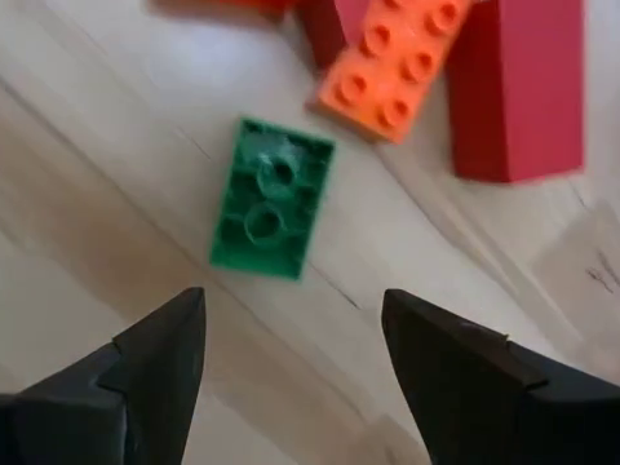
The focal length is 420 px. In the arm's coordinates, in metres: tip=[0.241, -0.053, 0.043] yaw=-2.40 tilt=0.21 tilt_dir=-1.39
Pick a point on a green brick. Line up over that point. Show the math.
Green brick: pixel (273, 198)
Spot straight below the gripper: (283, 272)
Error right in the picture: about -0.003 m
Error up in the picture: about 0.025 m
Picture right, in the arm's axes = (cos(yaw), sin(yaw)) = (cos(-2.40), sin(-2.40)) = (-0.737, -0.675)
Picture up, in the arm's axes = (-sin(yaw), cos(yaw)) = (0.675, -0.737)
Move = error right * picture right + error up * picture up = -0.003 * (-0.737, -0.675) + 0.025 * (0.675, -0.737) = (0.019, -0.016) m
New position = tip + move = (0.241, -0.053) + (0.019, -0.016) = (0.260, -0.069) m
Length of the move = sqrt(0.019^2 + (-0.016)^2) = 0.025 m
Lined up before moving (within 0.02 m)? 0.025 >= 0.02, so no
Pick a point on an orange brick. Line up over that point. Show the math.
Orange brick: pixel (397, 65)
Spot straight below the gripper: (283, 272)
Error right in the picture: about 0.035 m
Error up in the picture: about 0.067 m
Picture right, in the arm's axes = (cos(yaw), sin(yaw)) = (cos(-2.40), sin(-2.40)) = (-0.737, -0.675)
Picture up, in the arm's axes = (-sin(yaw), cos(yaw)) = (0.675, -0.737)
Move = error right * picture right + error up * picture up = 0.035 * (-0.737, -0.675) + 0.067 * (0.675, -0.737) = (0.019, -0.073) m
New position = tip + move = (0.241, -0.053) + (0.019, -0.073) = (0.260, -0.126) m
Length of the move = sqrt(0.019^2 + (-0.073)^2) = 0.075 m
Lined up before moving (within 0.02 m)? 0.075 >= 0.02, so no
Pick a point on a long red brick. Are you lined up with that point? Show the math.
Long red brick: pixel (516, 88)
Spot straight below the gripper: (283, 272)
Error right in the picture: about 0.072 m
Error up in the picture: about 0.060 m
Picture right, in the arm's axes = (cos(yaw), sin(yaw)) = (cos(-2.40), sin(-2.40)) = (-0.737, -0.675)
Picture up, in the arm's axes = (-sin(yaw), cos(yaw)) = (0.675, -0.737)
Move = error right * picture right + error up * picture up = 0.072 * (-0.737, -0.675) + 0.060 * (0.675, -0.737) = (-0.013, -0.093) m
New position = tip + move = (0.241, -0.053) + (-0.013, -0.093) = (0.228, -0.146) m
Length of the move = sqrt((-0.013)^2 + (-0.093)^2) = 0.094 m
Lined up (within 0.02 m)? 0.094 >= 0.02, so no
